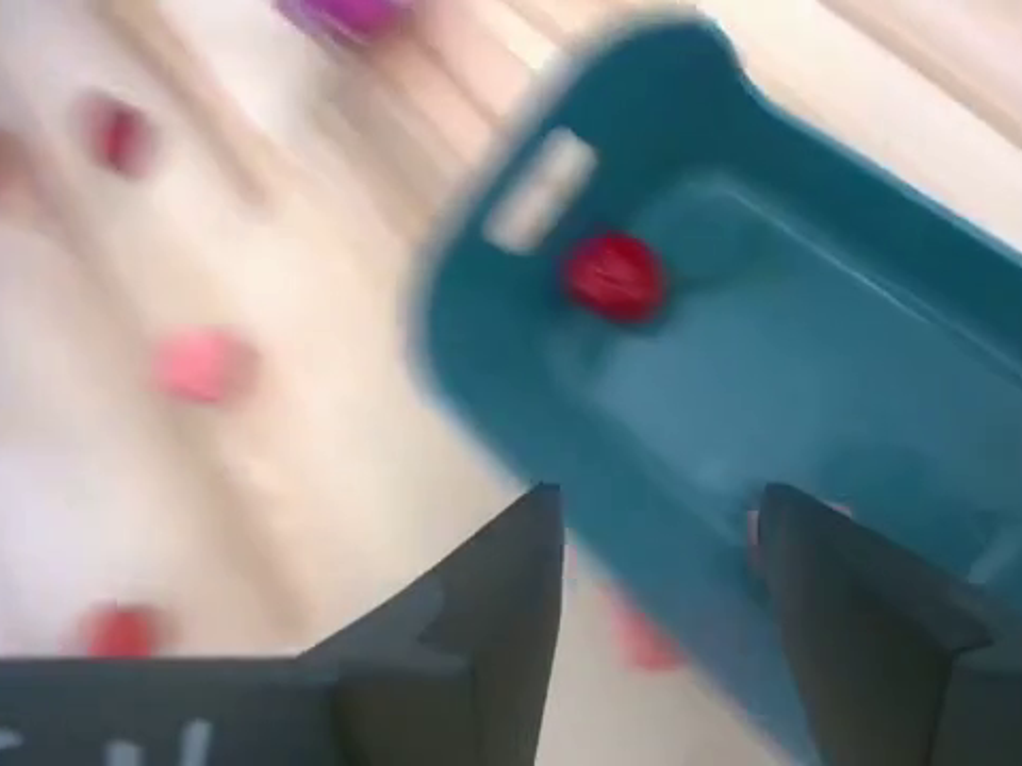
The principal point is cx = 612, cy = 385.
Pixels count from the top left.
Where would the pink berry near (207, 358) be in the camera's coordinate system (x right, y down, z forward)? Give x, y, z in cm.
(-14.5, -1.1, 25.0)

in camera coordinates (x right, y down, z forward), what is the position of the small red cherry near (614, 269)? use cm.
(0.2, -3.3, 19.3)

